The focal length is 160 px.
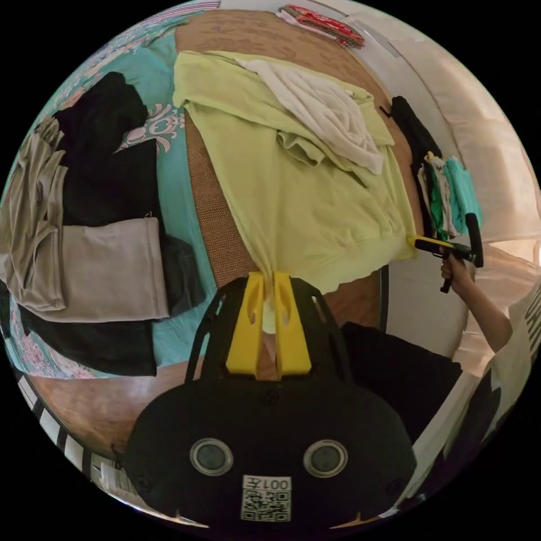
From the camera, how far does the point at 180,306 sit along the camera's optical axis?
15.4cm

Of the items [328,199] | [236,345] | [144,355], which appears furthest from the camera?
[328,199]

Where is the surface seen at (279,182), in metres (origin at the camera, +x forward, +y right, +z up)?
(0.197, 0.010, 0.126)

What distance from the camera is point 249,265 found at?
0.633ft

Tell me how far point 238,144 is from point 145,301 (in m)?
0.22

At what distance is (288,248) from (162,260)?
0.15 m

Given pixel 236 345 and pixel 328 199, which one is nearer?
pixel 236 345

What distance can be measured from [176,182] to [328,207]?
0.22m

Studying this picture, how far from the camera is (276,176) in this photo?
0.635ft

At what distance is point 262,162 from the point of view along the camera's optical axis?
0.18m

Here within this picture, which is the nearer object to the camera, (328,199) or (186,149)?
(186,149)

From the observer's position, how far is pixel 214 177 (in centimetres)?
17.3

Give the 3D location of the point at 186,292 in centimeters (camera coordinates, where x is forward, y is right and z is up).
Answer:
(15.7, -9.4, -1.9)

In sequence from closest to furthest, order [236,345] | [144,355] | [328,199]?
1. [236,345]
2. [144,355]
3. [328,199]

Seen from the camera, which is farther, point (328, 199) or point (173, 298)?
point (328, 199)

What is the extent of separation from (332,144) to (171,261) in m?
0.28

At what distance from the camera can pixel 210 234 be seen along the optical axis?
175 mm

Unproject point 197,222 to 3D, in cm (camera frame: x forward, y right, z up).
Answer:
(16.9, -8.8, 6.1)

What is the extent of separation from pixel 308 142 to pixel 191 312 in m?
0.28

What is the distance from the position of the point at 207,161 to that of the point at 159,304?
0.18 m

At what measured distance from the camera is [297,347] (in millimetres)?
70

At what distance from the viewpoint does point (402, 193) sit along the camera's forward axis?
30.3 centimetres

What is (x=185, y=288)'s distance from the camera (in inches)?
6.19
